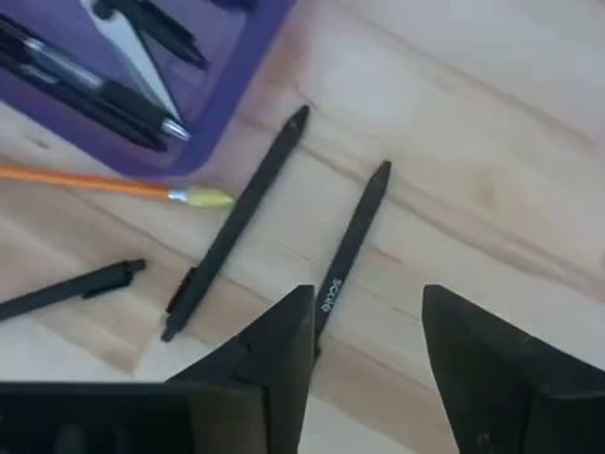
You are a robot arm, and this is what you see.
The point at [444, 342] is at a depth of 9 centimetres.
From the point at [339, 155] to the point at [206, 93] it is 7 centimetres.
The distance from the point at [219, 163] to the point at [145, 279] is 8 centimetres.
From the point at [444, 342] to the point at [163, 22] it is 20 centimetres.
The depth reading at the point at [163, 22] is 21 centimetres.
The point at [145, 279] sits 23 centimetres from the camera.
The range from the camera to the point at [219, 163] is 22 centimetres.
